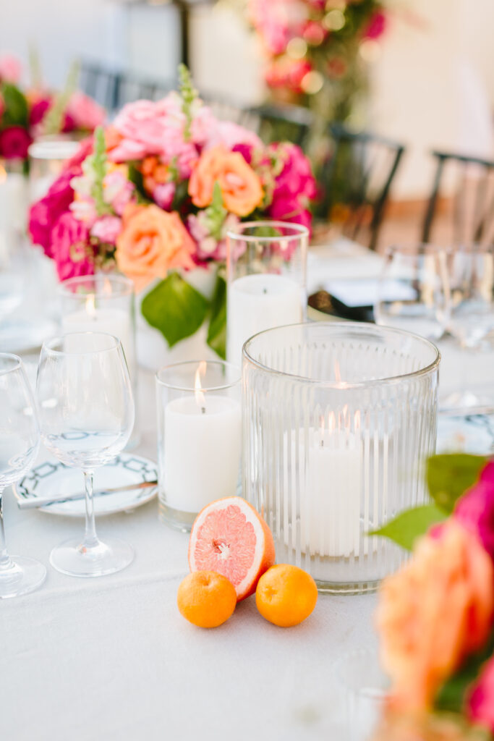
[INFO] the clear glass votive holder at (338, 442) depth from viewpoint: 1085 mm
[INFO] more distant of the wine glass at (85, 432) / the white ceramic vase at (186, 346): The white ceramic vase
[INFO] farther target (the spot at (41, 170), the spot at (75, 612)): The spot at (41, 170)
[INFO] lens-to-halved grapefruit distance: 1109 mm
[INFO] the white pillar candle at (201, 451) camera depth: 1215 mm
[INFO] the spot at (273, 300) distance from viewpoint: 1395 mm
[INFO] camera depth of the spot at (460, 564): 771 mm
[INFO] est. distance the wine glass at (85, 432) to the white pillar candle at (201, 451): 135 mm
